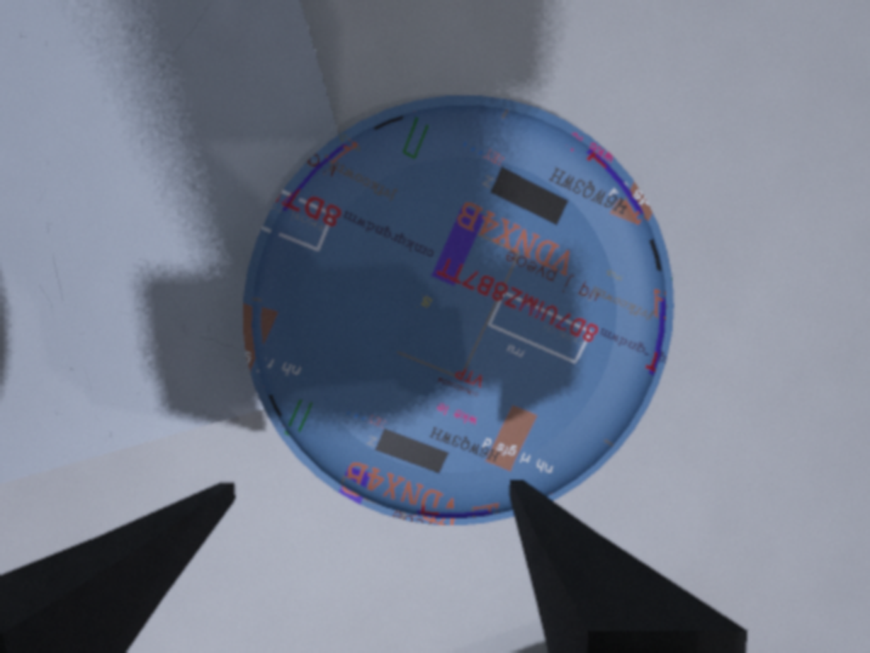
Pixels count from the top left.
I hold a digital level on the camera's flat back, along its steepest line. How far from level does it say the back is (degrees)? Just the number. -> 12
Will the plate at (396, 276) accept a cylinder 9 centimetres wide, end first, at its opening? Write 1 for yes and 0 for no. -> 1
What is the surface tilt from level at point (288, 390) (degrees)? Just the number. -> 28
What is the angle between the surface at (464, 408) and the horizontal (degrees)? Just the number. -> 0
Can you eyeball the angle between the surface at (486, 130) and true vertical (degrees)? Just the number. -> 63
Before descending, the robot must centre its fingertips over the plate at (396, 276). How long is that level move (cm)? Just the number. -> 5
